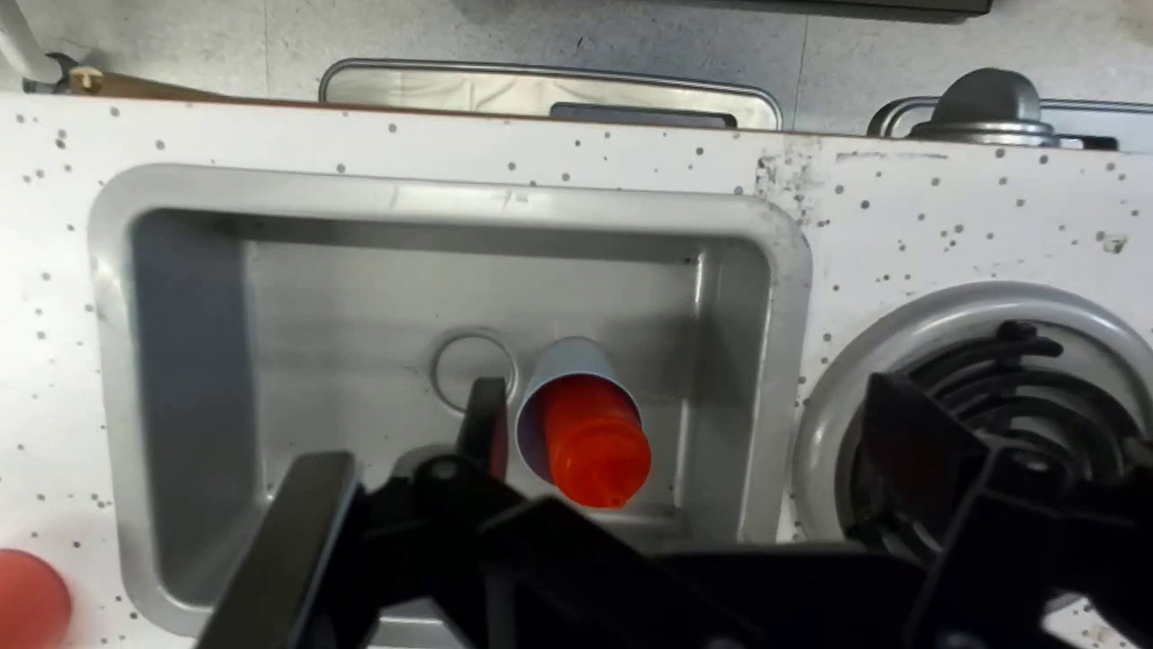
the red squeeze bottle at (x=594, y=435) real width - 3.3 centimetres
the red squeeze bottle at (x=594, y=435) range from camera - 22.3 centimetres
